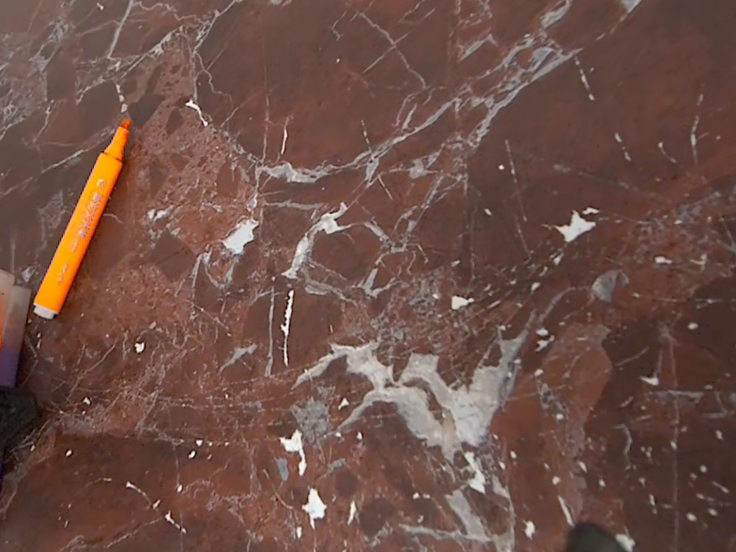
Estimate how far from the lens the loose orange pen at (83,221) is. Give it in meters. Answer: About 0.361 m.
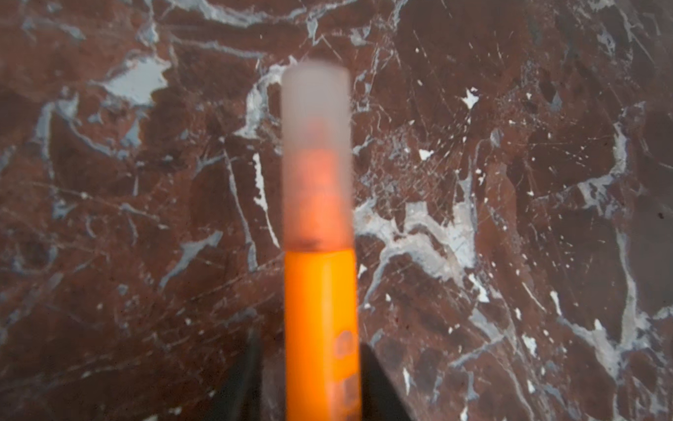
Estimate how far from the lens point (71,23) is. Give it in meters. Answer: About 0.095 m.
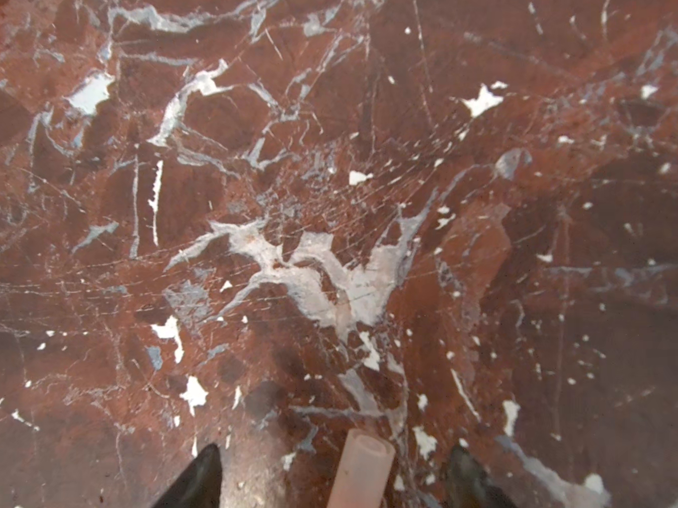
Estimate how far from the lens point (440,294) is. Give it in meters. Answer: About 0.116 m.
